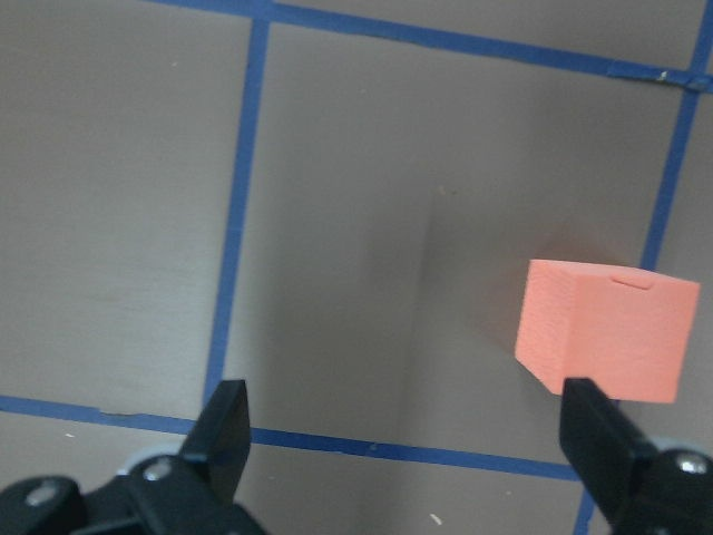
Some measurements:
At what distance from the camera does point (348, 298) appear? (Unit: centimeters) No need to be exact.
30 cm or so.
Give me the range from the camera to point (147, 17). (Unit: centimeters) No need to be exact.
It's about 28 cm away.
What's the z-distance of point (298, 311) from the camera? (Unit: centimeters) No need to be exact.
It's roughly 30 cm from the lens.
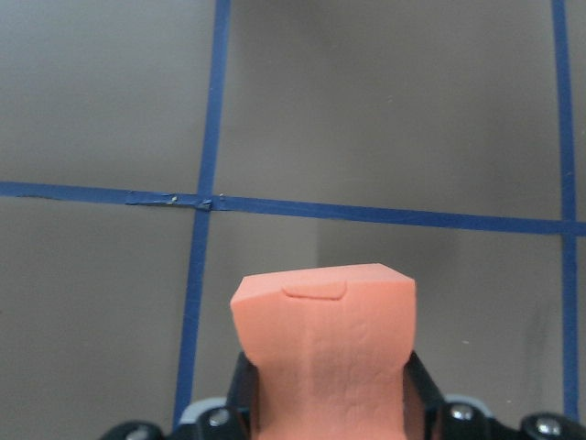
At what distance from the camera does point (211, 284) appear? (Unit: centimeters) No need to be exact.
27 cm or so.
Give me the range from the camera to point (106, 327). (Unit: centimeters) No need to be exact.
It's about 27 cm away.
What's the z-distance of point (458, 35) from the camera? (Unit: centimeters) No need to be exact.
It's roughly 30 cm from the lens.
